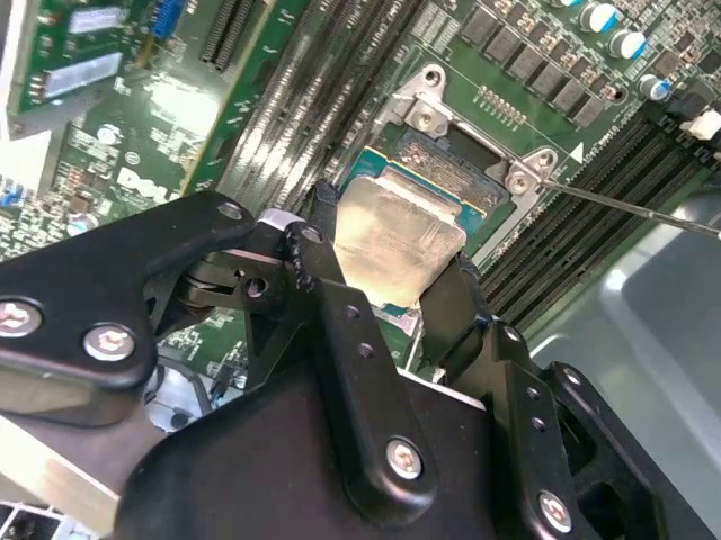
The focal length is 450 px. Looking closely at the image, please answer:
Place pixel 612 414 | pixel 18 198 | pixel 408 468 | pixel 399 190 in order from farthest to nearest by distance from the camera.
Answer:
pixel 18 198, pixel 399 190, pixel 612 414, pixel 408 468

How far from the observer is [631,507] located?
0.278 ft

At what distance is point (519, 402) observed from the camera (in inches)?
3.45

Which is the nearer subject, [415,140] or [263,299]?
[263,299]

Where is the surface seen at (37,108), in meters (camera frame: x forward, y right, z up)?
(0.109, -0.079, 0.039)

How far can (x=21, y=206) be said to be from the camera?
18.8cm

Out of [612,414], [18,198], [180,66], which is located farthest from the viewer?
[18,198]

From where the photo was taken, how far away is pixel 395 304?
0.524ft

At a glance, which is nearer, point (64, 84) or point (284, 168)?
point (64, 84)

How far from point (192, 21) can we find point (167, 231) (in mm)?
101

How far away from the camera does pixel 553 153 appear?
0.17 meters

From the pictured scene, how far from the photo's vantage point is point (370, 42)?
0.15 metres

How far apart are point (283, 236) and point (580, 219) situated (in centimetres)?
13.4

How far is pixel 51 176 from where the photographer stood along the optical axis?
6.97 inches

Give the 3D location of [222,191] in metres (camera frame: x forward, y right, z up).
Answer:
(0.181, -0.055, 0.031)

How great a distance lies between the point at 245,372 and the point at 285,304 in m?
0.15

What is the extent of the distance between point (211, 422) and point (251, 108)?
0.12m

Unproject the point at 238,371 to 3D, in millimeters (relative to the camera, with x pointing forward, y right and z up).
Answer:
(243, -65, -57)

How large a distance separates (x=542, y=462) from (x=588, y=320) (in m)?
0.15

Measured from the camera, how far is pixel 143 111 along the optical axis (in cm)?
16.6

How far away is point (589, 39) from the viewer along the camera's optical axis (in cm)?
15.1

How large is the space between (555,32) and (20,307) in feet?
0.55

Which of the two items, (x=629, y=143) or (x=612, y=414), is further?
(x=629, y=143)
